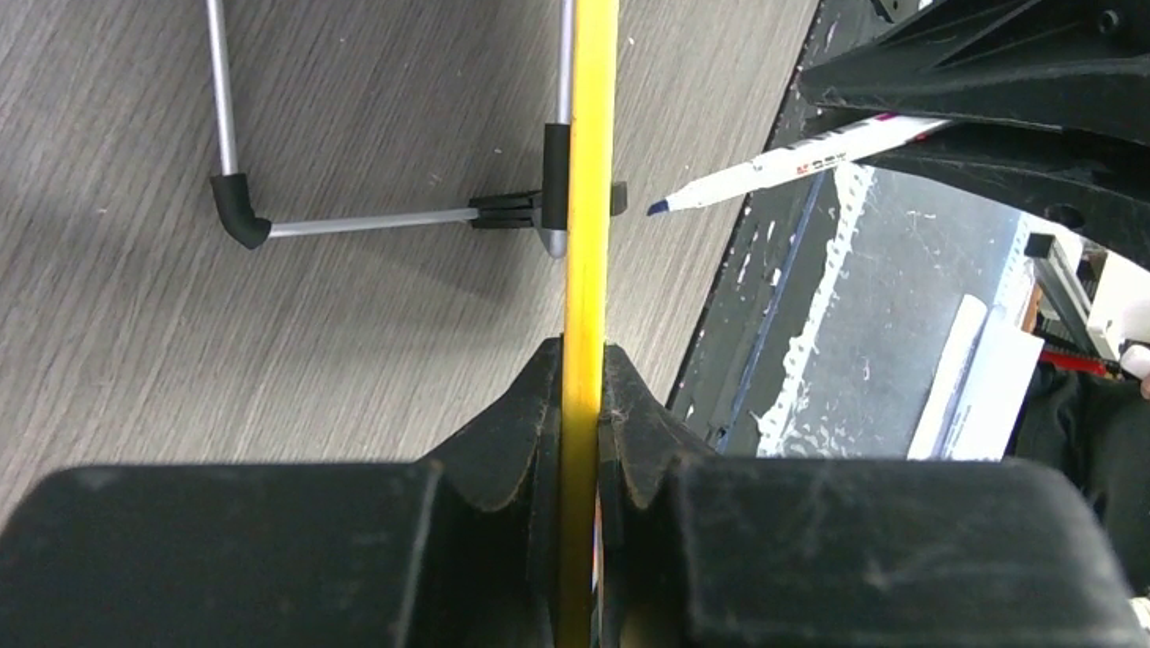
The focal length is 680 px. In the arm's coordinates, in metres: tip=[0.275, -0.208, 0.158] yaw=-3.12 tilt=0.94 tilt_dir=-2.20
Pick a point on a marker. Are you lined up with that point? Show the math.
Marker: pixel (837, 147)
Spot straight below the gripper: (337, 270)
Gap right in the image ≈ 0.092 m
Gap up in the image ≈ 0.046 m
Image right, in the arm's axes = (cos(yaw), sin(yaw)) = (cos(-3.12), sin(-3.12)) = (-1.000, -0.022)
Image up, in the arm's axes = (-sin(yaw), cos(yaw)) = (0.022, -1.000)
Move = gap right · image right + gap up · image up = 0.092 · (-1.000, -0.022) + 0.046 · (0.022, -1.000) = (-0.091, -0.048) m
Target = tip + move = (0.275, -0.208) + (-0.091, -0.048) = (0.184, -0.256) m
Distance to move = √((-0.091)² + (-0.048)²) = 0.103 m
Lined up (within 0.02 m)? 0.103 ≥ 0.02, so no
